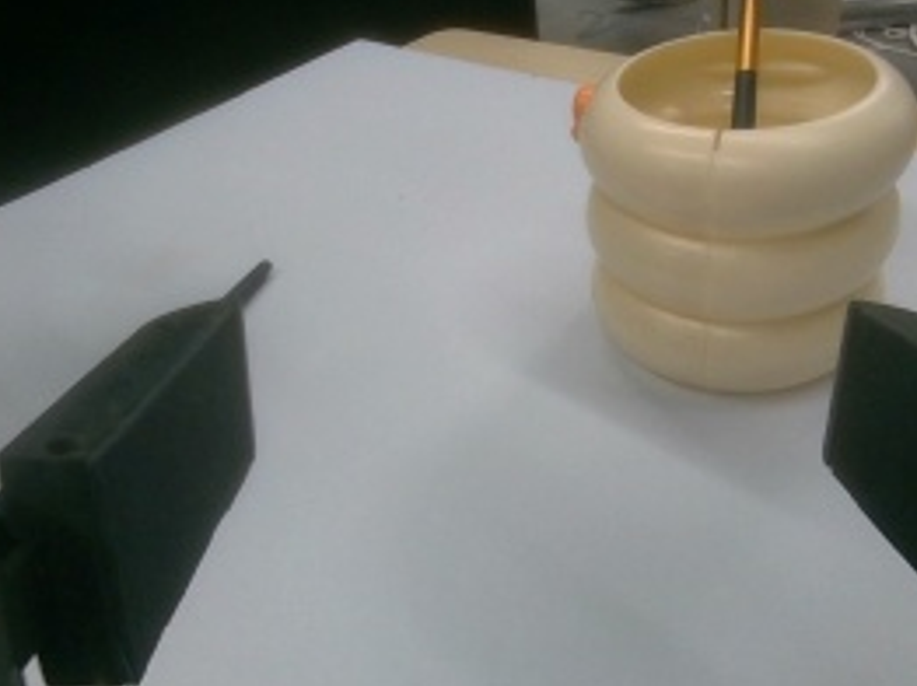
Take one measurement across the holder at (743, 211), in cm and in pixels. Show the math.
Actual size ≈ 9.5 cm
Edge pixels: (589, 211), (897, 211)
Size in pixels = 897 - 589 = 308 px
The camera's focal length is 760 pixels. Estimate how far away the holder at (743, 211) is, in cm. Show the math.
Distance from the camera = focal length * actual size / size in pixels = 760 * 9.5 / 308 = 23.4 cm
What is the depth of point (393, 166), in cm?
44.8
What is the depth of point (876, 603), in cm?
19.9
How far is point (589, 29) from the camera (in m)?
2.381
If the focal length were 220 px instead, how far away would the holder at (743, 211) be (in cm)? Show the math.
Distance from the camera = focal length * actual size / size in pixels = 220 * 9.5 / 308 = 6.8 cm
